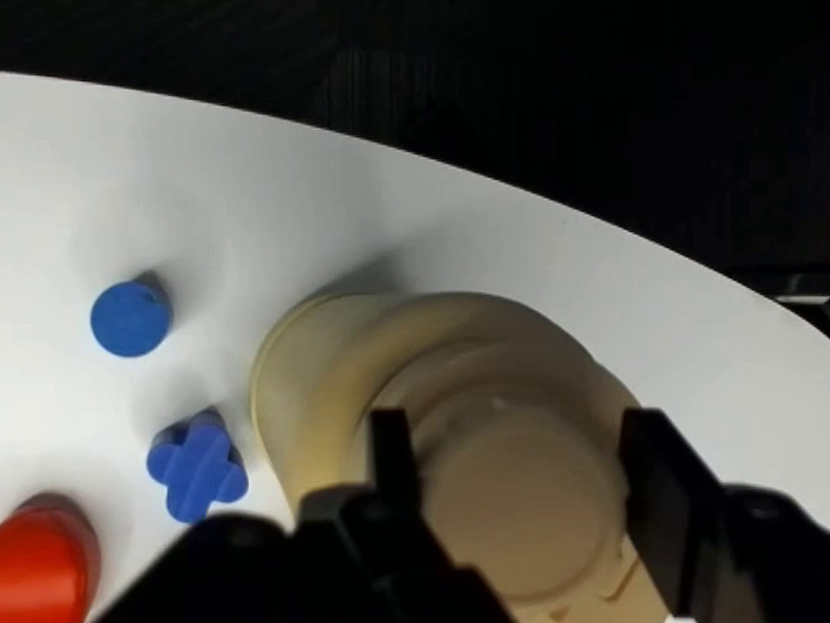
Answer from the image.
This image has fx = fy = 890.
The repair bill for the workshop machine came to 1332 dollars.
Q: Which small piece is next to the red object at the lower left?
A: The cross-shaped piece
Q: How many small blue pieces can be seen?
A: There are two small blue pieces.
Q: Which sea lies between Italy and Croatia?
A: The Adriatic Sea
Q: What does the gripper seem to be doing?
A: It seems to be grasping or placing a beige, rounded object.
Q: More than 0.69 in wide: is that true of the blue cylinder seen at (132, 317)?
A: yes
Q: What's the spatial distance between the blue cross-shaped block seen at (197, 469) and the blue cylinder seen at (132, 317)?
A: approximately 2.8 in
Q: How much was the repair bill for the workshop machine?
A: 1332 dollars
